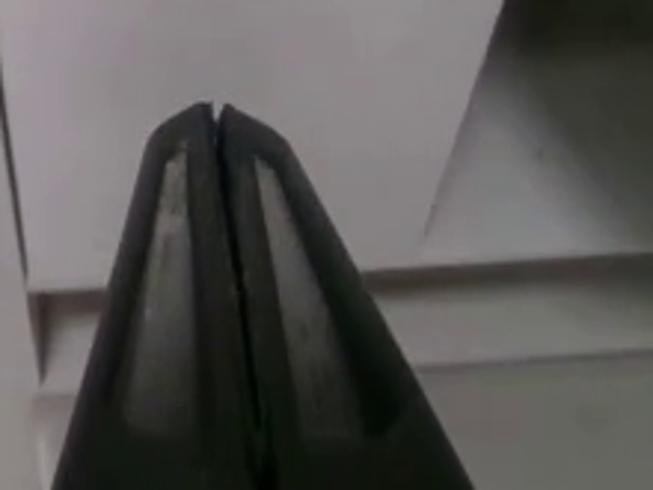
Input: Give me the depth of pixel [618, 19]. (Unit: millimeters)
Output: 644 millimeters.
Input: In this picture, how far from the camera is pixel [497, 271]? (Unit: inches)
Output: 25.8 inches.
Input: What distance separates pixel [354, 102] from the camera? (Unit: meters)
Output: 0.412 meters.
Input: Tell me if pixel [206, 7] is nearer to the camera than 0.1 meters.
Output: No.
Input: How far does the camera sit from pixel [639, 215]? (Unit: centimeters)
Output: 55.9 centimeters.
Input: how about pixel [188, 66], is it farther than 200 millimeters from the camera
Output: Yes.
